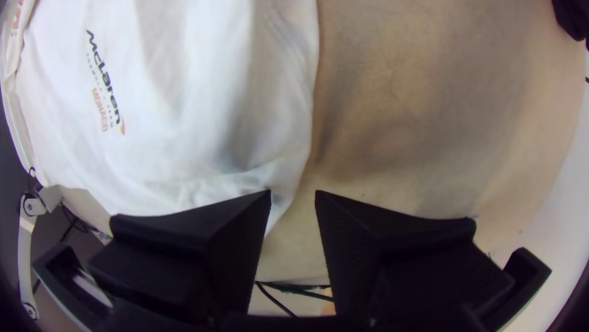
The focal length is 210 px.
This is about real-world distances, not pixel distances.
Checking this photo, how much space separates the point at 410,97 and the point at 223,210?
0.097 m

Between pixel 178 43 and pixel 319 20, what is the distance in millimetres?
70

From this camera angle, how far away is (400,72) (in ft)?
0.271

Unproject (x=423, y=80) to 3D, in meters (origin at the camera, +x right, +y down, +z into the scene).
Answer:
(0.063, -0.040, 0.083)

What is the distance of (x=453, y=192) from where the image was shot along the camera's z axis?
0.124 metres

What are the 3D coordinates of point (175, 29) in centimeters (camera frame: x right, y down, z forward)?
(-6.0, -6.5, 7.6)

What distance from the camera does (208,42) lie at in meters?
0.081

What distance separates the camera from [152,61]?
8.6 centimetres

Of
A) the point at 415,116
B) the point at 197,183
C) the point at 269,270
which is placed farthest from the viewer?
the point at 269,270

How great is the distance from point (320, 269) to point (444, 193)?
0.443 feet

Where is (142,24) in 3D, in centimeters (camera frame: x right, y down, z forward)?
(-8.4, -7.3, 7.3)

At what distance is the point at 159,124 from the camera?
0.109 metres

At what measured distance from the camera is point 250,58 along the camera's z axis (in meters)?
0.081

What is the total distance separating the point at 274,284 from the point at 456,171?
0.226 meters

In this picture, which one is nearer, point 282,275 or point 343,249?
point 343,249

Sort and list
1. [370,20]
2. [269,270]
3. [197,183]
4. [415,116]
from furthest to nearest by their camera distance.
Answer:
[269,270]
[197,183]
[415,116]
[370,20]

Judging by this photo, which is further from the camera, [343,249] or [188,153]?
[188,153]

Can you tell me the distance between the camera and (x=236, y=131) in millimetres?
98

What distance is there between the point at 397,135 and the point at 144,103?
14.9 centimetres

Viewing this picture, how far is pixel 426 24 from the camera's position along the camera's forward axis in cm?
6.6

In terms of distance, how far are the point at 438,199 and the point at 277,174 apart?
118 mm

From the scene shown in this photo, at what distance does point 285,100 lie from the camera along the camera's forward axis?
0.089 metres

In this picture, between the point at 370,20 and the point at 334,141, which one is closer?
the point at 370,20
